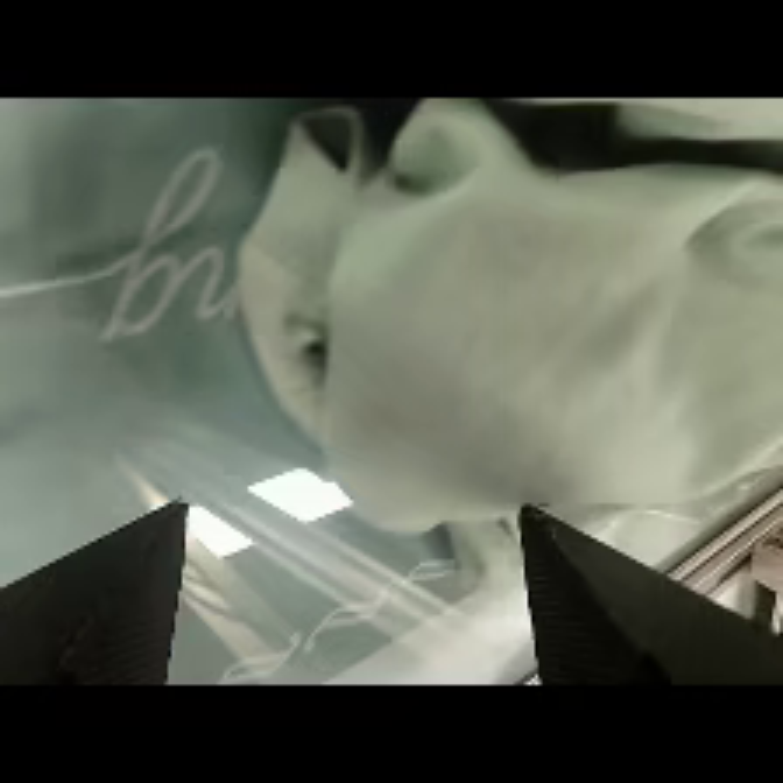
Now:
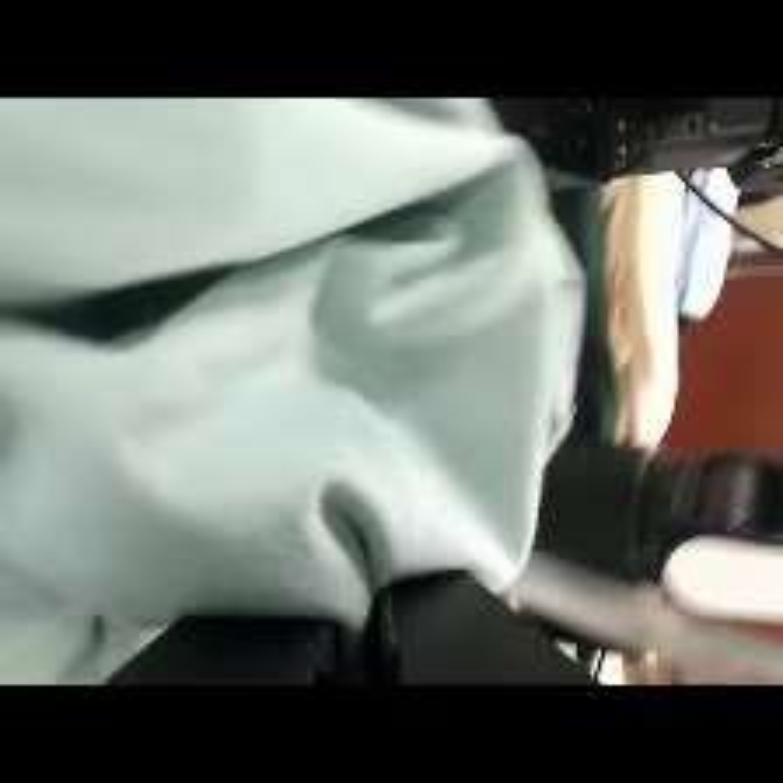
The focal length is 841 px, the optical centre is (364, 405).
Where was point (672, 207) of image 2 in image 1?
out of view
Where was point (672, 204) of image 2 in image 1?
out of view
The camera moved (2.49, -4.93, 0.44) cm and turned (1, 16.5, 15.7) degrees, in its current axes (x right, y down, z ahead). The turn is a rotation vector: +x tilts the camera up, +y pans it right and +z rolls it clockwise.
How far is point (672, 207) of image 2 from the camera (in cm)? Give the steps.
Same point in image 1: out of view, so can't triangulate
Depth: about 67.6 cm
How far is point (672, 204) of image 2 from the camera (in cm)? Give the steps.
Same point in image 1: out of view, so can't triangulate
Depth: about 67.2 cm
